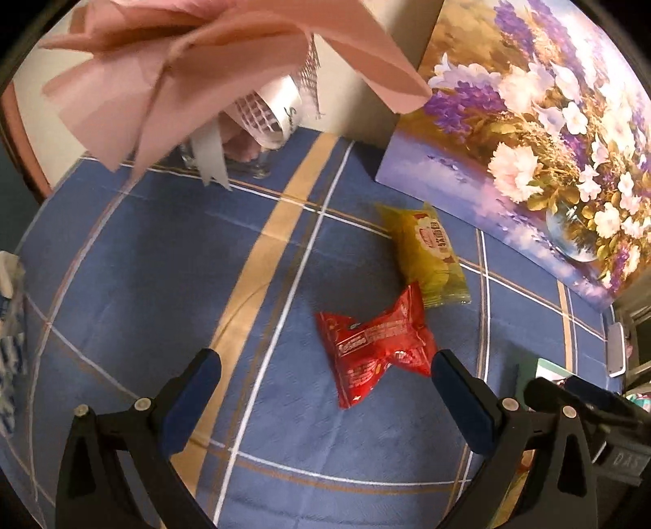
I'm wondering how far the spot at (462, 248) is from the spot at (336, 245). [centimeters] About 15.6 cm, straight-line.
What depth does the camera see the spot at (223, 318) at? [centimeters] 18.2 cm or so.
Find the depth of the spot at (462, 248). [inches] 10.3 in.
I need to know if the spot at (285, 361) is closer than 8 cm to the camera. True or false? False.
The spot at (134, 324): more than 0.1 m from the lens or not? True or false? True.
